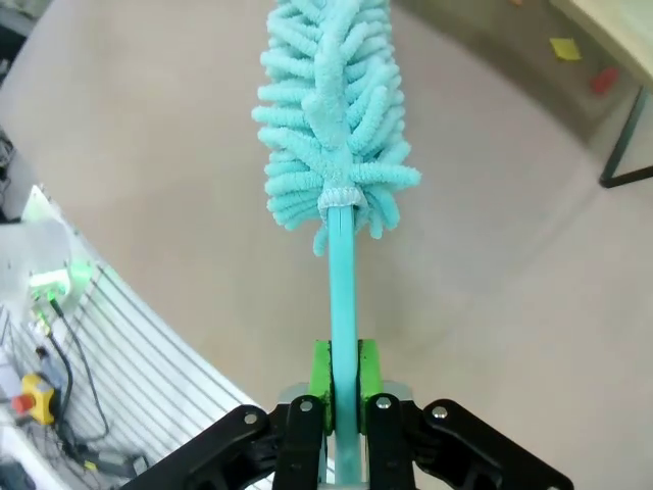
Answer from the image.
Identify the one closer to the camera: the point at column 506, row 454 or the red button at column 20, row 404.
The point at column 506, row 454, it seems.
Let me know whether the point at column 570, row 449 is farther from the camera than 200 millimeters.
Yep.
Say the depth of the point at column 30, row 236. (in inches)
That's 18.3 inches.
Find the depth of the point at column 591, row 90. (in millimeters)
Approximately 287 millimeters.
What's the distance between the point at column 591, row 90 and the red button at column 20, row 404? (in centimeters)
Looks like 99.6 centimeters.
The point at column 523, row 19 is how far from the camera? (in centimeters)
I'd estimate 29.4 centimeters.
